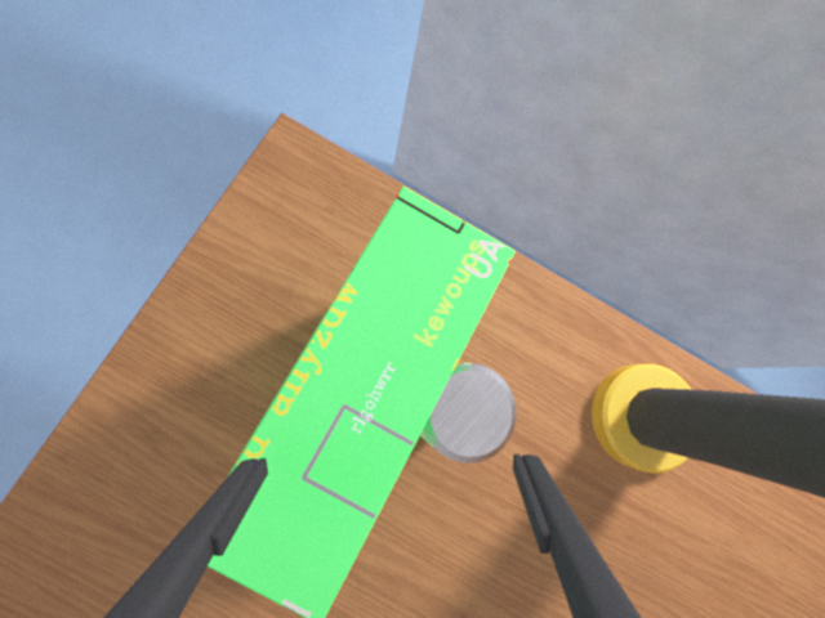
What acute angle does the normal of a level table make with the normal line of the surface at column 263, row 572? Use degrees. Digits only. 0
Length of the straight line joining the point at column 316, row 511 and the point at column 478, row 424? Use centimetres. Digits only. 10.4
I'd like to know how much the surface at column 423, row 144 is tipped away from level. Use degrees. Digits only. 90
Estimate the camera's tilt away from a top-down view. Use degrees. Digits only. 12
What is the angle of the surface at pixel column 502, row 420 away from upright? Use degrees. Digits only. 90
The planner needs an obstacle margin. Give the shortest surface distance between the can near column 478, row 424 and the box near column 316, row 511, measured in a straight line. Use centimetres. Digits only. 0.5
